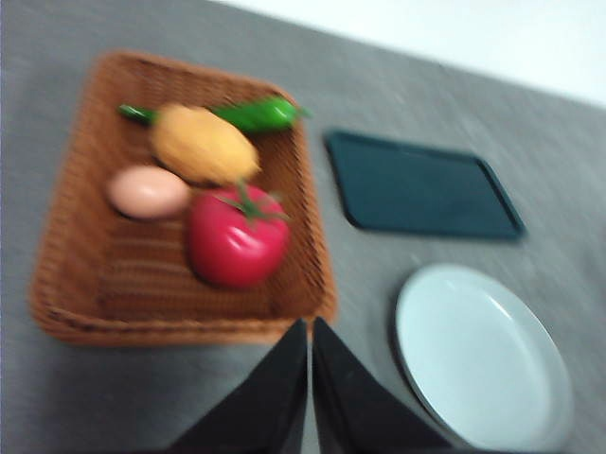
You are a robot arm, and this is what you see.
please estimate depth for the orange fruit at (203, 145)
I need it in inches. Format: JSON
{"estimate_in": 14.4}
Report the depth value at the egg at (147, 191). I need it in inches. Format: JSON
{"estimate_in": 13.3}
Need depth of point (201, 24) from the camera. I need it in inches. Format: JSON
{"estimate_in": 23.8}
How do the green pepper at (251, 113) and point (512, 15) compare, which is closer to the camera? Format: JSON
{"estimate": "green pepper at (251, 113)"}
